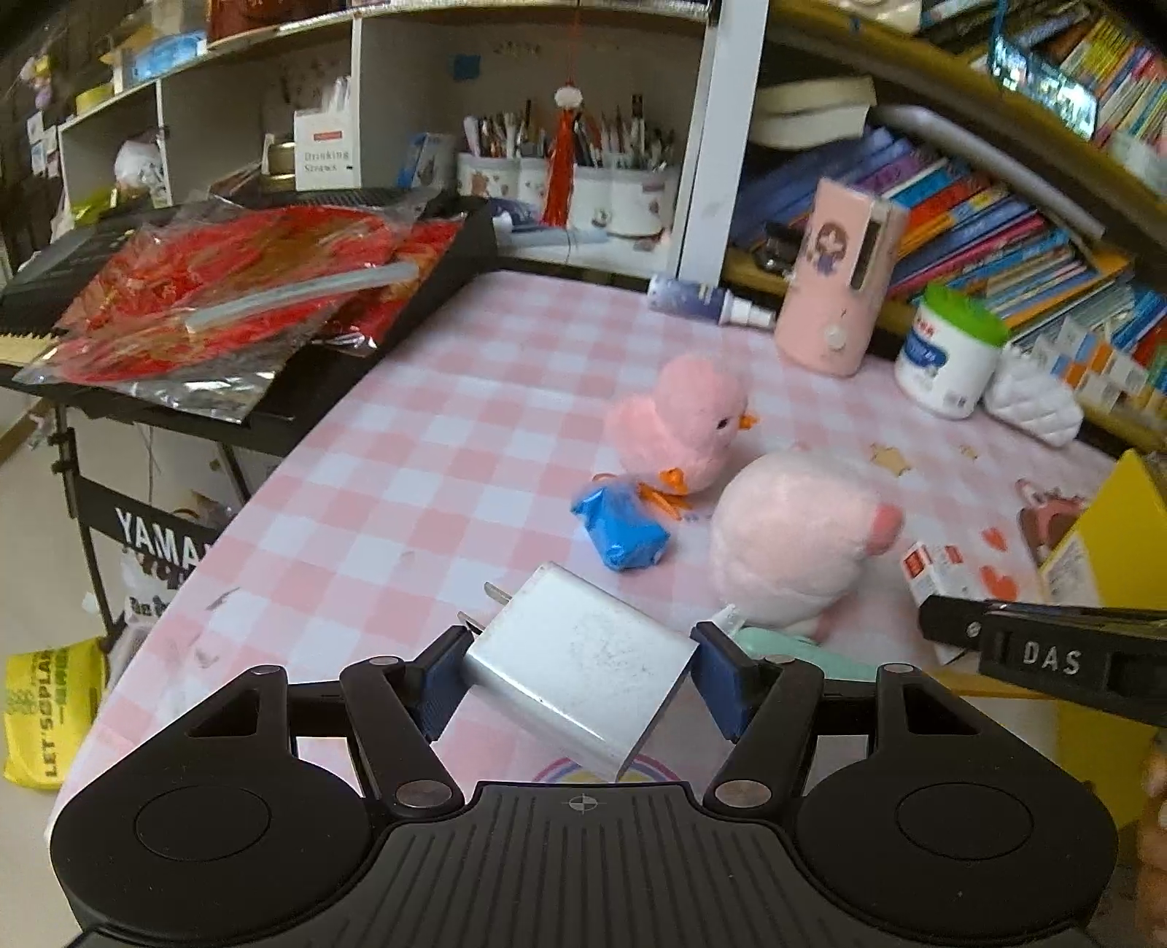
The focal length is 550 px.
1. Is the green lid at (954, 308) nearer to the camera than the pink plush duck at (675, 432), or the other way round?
The pink plush duck sits closer.
